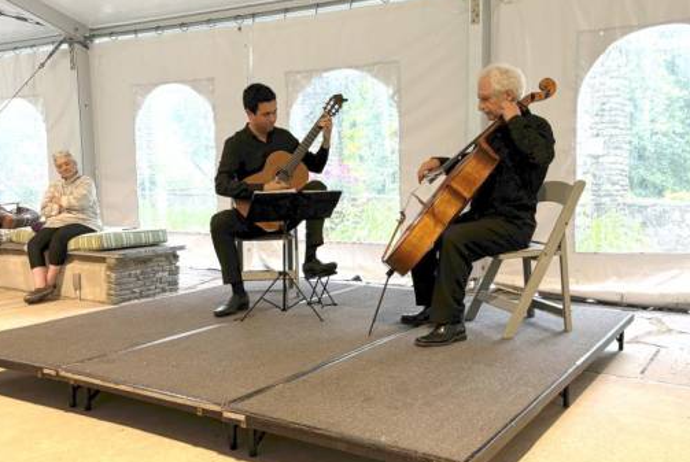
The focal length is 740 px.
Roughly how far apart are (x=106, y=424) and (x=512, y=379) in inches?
60.9

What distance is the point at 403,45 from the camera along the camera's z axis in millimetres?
5520

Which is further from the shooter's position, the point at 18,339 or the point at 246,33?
the point at 246,33

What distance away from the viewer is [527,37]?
503 centimetres

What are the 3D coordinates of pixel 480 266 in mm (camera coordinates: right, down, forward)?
(984, 259, 5325)

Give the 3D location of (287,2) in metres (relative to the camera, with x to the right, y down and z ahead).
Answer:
(-0.46, -1.85, 5.96)

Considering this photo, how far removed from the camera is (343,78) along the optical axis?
5838 millimetres

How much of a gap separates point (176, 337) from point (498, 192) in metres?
1.61

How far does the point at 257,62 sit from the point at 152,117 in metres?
1.31

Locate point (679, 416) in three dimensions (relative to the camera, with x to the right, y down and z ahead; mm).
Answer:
(1269, 702, 2779)

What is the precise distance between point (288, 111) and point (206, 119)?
0.89 metres

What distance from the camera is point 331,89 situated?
19.3 ft

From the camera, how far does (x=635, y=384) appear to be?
317 centimetres

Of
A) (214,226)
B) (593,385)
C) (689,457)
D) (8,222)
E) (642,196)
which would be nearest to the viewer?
(689,457)

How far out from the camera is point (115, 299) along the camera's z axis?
5138 mm

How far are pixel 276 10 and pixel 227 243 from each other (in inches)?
110

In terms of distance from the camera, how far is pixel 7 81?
7624mm

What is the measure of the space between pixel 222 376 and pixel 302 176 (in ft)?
5.04

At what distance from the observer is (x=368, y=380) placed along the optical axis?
2.69 meters

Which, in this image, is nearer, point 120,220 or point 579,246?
point 579,246

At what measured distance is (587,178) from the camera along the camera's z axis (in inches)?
196

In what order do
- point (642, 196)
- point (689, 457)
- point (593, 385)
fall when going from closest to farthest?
point (689, 457) < point (593, 385) < point (642, 196)

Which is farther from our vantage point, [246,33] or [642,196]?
[246,33]
